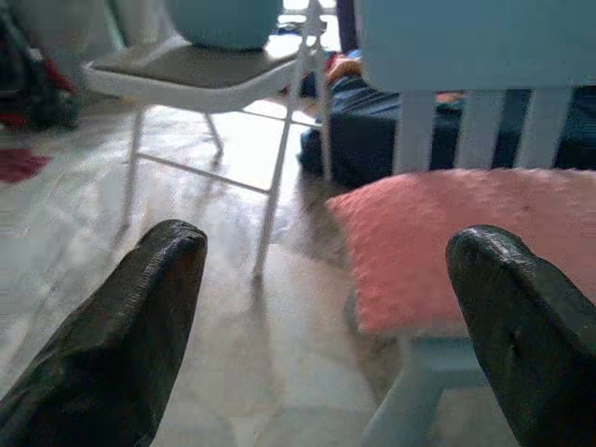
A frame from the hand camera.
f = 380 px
The surface at 84,210 appears at a camera distance of 104 centimeters.
The pillow at 410,244 appears at a camera distance of 40 centimeters.
The depth of the surface at 388,53 is 46 centimeters.
Of the pair the surface at 321,42 and the surface at 98,314, the one farther out is the surface at 321,42.
The estimated distance from the surface at 321,42 to the pillow at 410,244 is 57 centimeters.
